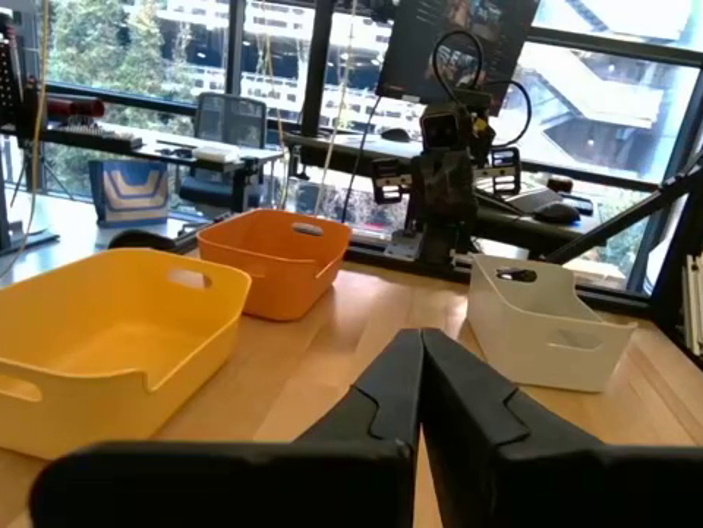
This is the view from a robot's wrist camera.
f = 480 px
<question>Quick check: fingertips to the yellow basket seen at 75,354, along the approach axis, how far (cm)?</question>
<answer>Around 25.2 centimeters forward.</answer>
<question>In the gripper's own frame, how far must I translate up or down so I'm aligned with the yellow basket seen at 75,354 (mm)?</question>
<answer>Move the gripper 148 millimeters down.</answer>
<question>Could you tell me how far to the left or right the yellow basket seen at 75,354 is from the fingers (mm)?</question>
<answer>265 millimeters left or so.</answer>
